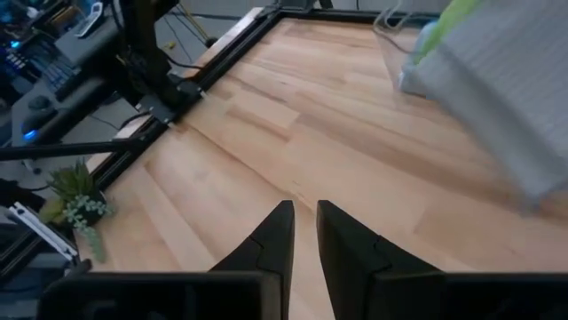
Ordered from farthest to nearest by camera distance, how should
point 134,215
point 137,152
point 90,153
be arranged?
point 137,152
point 90,153
point 134,215

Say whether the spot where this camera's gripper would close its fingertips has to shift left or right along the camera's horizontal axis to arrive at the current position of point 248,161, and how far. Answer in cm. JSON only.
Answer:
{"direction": "left", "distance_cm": 7.1}

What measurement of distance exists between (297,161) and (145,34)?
37.5 centimetres

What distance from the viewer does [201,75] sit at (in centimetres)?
74.5

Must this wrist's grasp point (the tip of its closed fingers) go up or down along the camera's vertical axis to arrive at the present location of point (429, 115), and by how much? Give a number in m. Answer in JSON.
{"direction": "up", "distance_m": 0.084}

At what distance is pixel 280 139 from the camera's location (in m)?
0.503

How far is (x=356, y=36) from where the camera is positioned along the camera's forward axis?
0.588 m

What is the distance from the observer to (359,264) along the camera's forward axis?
2.70 inches

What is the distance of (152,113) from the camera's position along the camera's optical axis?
2.350 feet

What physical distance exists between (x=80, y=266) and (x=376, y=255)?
614mm

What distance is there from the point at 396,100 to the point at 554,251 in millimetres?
265

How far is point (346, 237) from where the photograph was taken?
77mm

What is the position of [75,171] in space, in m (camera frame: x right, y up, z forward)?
(-0.391, -0.017, 0.541)

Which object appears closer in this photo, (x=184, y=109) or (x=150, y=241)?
(x=150, y=241)

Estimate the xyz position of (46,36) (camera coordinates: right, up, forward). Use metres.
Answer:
(-2.380, 1.268, 2.884)

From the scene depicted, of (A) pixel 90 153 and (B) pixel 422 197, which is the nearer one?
(B) pixel 422 197

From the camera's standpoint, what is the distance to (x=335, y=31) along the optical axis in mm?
633

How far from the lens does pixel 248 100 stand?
2.029 ft

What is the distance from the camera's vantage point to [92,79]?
0.970 m

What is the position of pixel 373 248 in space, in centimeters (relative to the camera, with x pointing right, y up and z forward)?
(2.2, -2.1, 6.9)

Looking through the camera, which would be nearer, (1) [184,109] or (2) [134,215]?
(2) [134,215]

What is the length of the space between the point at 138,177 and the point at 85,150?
116 millimetres

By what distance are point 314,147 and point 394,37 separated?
27.1 cm

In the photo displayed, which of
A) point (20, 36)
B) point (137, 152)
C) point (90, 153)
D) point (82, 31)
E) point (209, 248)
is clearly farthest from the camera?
point (20, 36)

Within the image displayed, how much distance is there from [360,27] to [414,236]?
0.460 meters

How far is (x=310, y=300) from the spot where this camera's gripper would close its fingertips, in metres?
0.257

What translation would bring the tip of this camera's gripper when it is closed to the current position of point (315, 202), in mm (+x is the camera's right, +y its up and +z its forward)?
(35, -37, 289)
